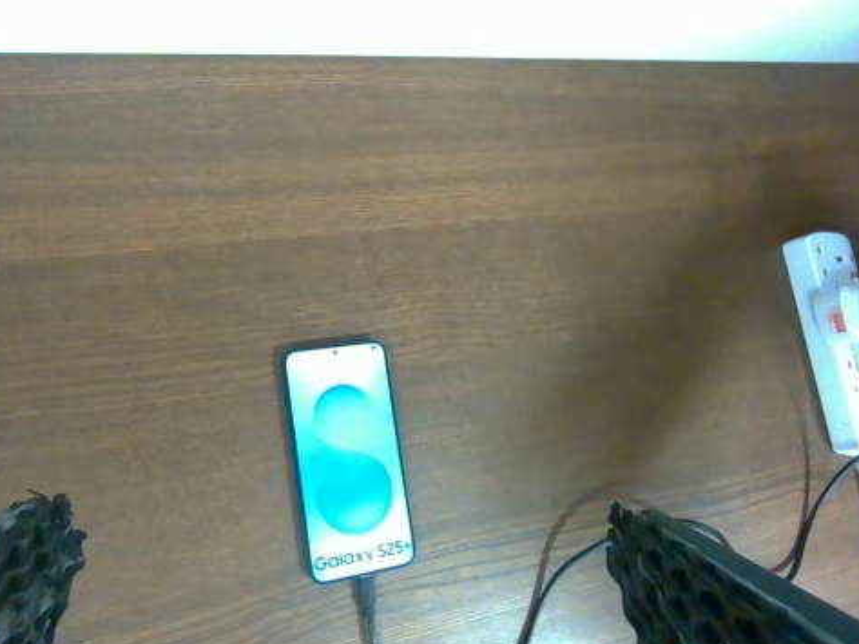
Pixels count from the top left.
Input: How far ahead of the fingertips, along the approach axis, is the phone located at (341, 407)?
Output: Still 0.277 metres.
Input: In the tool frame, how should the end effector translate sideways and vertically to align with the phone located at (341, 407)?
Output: Shift 0.010 metres left and 0.160 metres down.
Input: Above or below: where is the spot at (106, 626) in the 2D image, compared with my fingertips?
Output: The spot at (106, 626) appears below the fingertips in the 2D image.
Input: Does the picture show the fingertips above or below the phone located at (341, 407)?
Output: The fingertips appear below the phone located at (341, 407) in the picture.
